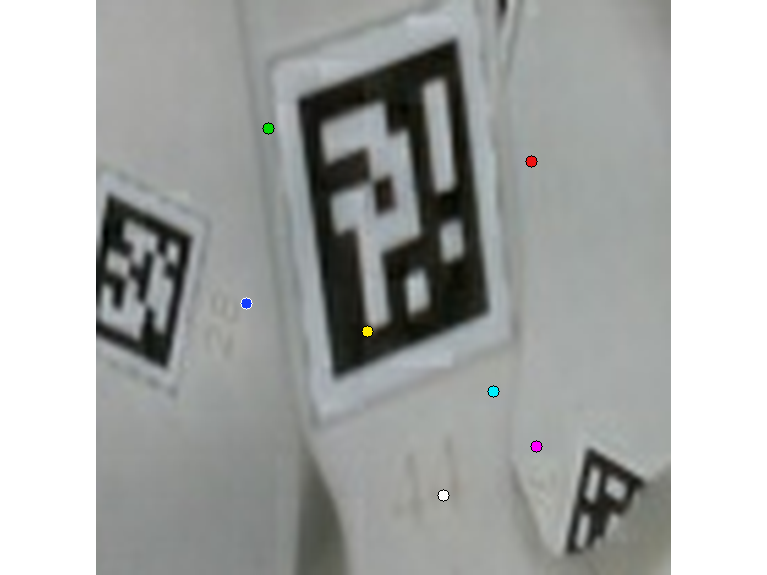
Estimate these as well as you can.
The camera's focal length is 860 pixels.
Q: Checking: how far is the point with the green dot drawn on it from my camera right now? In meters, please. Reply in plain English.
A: In this image, the depth of the point with the green dot drawn on it is roughly 0.10 m.
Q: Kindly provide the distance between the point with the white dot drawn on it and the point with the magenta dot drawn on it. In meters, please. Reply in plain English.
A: The 3D distance between the point with the white dot drawn on it and the point with the magenta dot drawn on it comes to 0.12 m.
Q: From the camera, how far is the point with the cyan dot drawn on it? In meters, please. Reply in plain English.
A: In camera coordinates, the point with the cyan dot drawn on it has a depth of 0.11 m.
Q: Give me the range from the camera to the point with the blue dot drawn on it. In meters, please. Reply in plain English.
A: The camera sees the point with the blue dot drawn on it at a depth of 0.22 m.
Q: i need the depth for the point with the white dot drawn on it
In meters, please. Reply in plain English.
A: The distance from the camera to the point with the white dot drawn on it comes out to 0.11 m.
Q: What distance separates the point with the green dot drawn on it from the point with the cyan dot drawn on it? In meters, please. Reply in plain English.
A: From the point with the green dot drawn on it to the point with the cyan dot drawn on it it is 0.03 m.
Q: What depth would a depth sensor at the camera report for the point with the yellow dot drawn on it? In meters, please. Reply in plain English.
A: In this image, the depth of the point with the yellow dot drawn on it is roughly 0.11 m.
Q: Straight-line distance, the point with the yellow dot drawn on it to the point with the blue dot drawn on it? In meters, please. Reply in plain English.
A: The direct distance between the point with the yellow dot drawn on it and the point with the blue dot drawn on it works out to 0.12 m.
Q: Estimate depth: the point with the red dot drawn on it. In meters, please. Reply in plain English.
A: Measured from the camera, the point with the red dot drawn on it is 0.22 m away.
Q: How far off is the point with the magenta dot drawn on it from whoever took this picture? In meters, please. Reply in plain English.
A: From the lens, the point with the magenta dot drawn on it is about 0.23 m away.
